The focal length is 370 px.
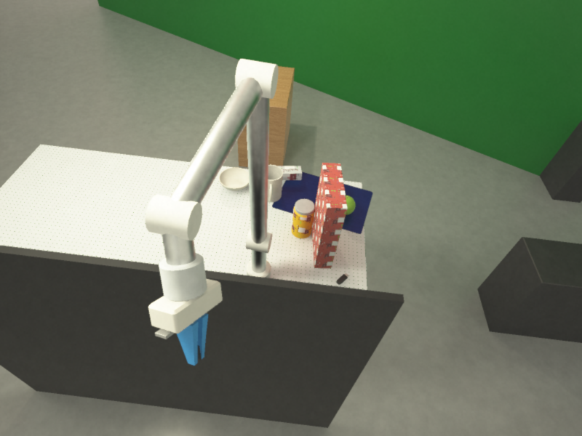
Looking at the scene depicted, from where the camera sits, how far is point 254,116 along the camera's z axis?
707 millimetres

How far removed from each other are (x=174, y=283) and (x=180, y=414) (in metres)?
1.454

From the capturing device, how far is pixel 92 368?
55.50 inches

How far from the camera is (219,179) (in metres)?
1.429

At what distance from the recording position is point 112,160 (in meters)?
1.512

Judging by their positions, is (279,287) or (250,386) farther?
(250,386)

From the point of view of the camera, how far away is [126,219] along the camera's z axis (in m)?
1.310

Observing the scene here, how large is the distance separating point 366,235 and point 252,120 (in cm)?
193.4

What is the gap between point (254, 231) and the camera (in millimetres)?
1003

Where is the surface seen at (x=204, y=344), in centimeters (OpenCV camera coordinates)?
(-15.0, 21.9, 63.3)

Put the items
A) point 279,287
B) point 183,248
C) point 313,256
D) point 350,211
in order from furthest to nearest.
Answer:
point 350,211 > point 313,256 > point 279,287 > point 183,248

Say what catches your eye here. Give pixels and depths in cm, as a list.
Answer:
- bowl [234, 179]: 148.7 cm
- jar [303, 219]: 122.5 cm
- box [328, 215]: 103.5 cm

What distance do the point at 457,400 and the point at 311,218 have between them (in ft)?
4.407

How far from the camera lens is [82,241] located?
123.3 cm

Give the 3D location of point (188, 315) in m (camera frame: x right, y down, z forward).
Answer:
(-0.159, 0.150, 0.567)

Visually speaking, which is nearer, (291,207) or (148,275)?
(148,275)

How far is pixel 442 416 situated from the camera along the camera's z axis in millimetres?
1789

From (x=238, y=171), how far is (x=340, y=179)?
54.2 cm
